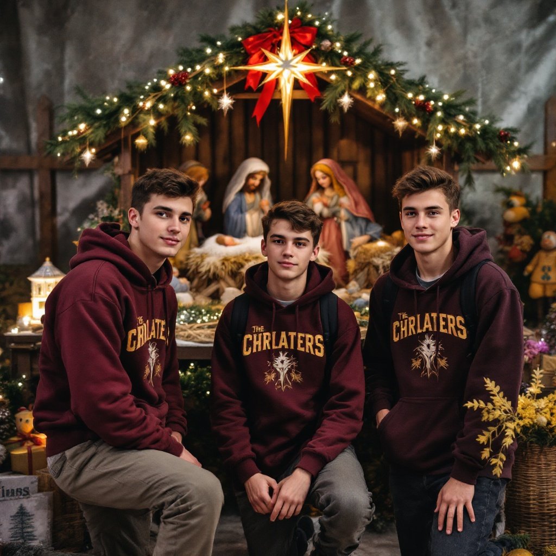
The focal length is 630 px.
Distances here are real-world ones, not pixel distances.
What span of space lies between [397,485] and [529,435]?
0.78 meters

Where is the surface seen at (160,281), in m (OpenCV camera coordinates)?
(-0.50, 0.02, 2.67)

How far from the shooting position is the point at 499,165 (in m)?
4.63

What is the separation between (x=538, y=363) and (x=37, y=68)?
567 cm

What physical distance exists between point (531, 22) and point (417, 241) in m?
5.14

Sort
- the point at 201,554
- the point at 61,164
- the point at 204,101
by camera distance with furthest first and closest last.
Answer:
1. the point at 61,164
2. the point at 204,101
3. the point at 201,554

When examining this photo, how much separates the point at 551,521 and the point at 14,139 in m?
6.08

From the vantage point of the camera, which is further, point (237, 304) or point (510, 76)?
point (510, 76)

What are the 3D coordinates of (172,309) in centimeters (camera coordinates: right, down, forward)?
(-47, 14, 280)

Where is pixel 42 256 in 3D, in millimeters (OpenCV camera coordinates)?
(-2523, -235, 6691)

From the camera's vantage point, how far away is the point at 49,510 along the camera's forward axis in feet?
10.2

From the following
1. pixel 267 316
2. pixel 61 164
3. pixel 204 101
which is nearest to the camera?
pixel 267 316

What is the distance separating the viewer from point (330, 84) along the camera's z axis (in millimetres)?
4672

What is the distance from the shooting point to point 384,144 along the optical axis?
5.72 meters

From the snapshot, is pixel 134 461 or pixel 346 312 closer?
pixel 134 461

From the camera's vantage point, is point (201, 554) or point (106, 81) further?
point (106, 81)

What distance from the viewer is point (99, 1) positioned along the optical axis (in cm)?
662

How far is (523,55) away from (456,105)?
8.81 feet

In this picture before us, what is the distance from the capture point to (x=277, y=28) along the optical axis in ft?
14.9

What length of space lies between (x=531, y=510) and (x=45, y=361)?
239 centimetres

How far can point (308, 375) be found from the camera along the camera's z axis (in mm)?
2734

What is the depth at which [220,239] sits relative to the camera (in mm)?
5172

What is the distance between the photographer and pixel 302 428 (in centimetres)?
269
